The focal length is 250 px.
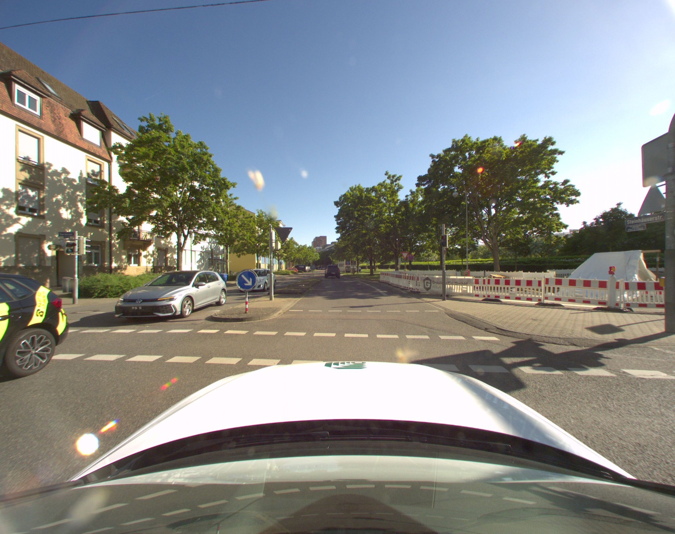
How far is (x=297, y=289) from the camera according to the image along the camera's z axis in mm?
14950

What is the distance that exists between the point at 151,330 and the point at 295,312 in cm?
380

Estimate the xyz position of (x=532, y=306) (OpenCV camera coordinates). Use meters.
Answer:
(6.97, 1.48, 9.24)

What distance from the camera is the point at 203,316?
763cm

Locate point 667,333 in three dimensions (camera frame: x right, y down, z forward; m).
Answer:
(7.00, 1.45, 5.44)

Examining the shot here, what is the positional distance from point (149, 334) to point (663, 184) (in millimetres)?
12185

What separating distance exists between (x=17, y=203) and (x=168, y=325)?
64.5 feet

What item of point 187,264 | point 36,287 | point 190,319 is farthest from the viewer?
point 187,264

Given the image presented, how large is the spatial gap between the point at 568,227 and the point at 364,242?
72.1 ft

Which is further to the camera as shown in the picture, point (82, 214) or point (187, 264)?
point (187, 264)

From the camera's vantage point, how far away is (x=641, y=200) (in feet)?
21.3

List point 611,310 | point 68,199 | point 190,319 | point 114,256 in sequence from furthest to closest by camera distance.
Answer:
point 114,256 → point 68,199 → point 611,310 → point 190,319

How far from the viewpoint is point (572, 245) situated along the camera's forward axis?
4437 cm

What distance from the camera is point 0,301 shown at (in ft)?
10.9

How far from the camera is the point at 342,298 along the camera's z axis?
482 inches

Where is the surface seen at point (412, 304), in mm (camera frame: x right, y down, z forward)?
(2865, 1553, 10317)

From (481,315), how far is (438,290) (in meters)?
6.96

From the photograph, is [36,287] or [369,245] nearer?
[36,287]

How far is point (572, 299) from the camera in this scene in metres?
9.67

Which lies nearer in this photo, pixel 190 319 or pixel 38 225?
pixel 190 319

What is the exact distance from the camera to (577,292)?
12.6 m

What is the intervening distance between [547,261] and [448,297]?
3690cm

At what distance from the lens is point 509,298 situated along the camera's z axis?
1177 cm
